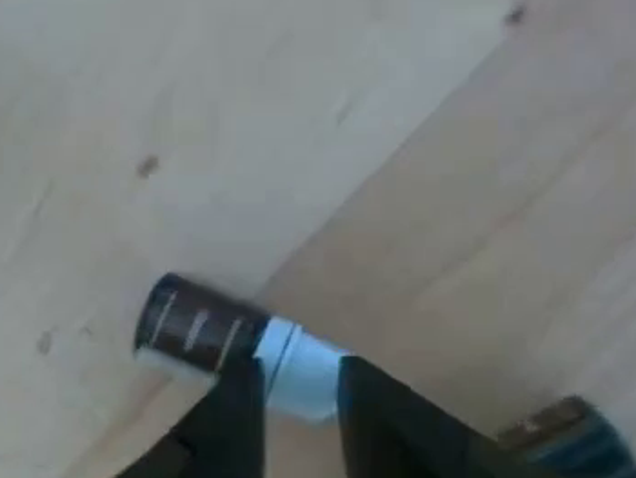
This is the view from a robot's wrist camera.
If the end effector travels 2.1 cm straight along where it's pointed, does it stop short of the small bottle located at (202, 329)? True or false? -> false
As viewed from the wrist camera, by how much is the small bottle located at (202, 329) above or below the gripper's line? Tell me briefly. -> Should be 0.5 cm up.
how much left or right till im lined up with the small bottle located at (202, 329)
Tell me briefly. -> From here, 1.8 cm to the left.
